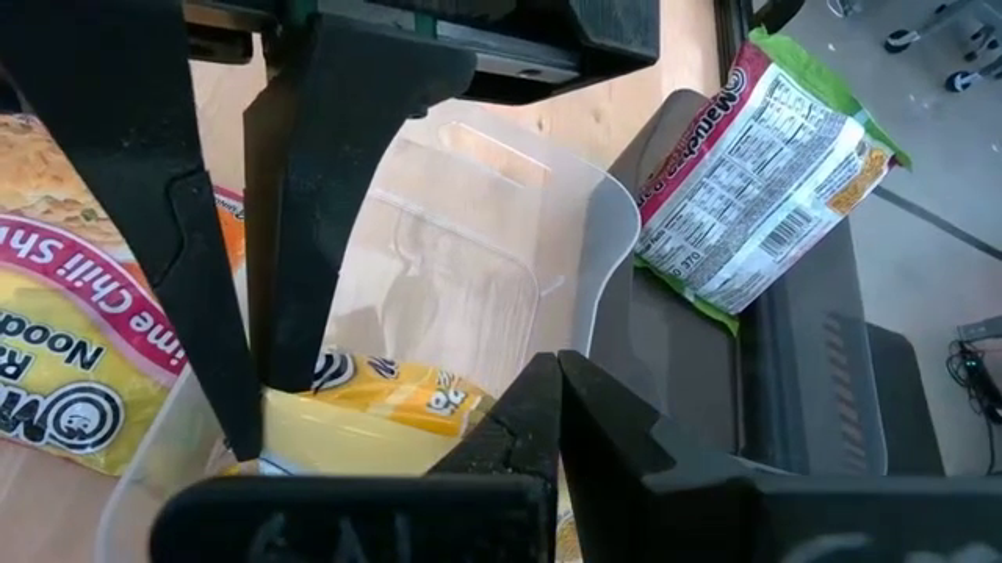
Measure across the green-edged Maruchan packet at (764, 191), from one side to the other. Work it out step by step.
Actual size ≈ 10.2 cm
Edges: (686, 129), (823, 237)
Size in pixels = √((823 - 686)² + (237 - 129)²) = 174 px
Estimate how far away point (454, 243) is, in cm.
27.7
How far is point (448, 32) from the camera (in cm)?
10.4
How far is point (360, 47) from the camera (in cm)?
7.9
